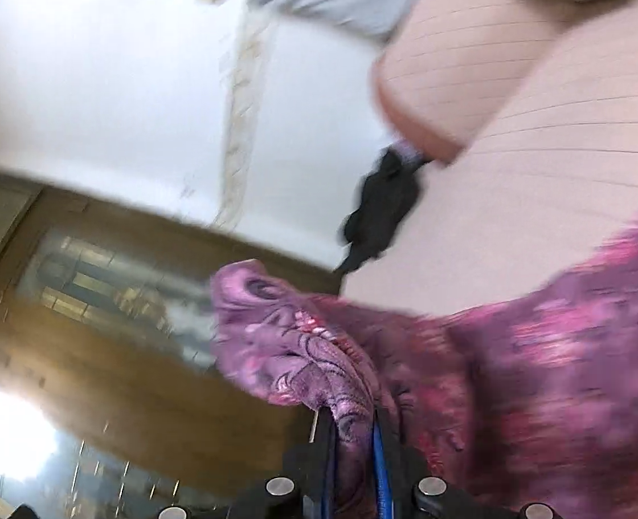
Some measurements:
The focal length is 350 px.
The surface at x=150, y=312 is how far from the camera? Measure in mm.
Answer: 1352 mm, roughly.
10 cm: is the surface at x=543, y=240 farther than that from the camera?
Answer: Yep.
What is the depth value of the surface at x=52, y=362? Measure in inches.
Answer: It's about 43.9 in away.
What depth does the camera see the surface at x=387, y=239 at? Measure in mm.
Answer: Roughly 774 mm from the viewpoint.
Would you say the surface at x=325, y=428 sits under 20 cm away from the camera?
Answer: Yep.
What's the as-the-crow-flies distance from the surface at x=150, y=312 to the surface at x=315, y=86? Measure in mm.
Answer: It's about 1081 mm.
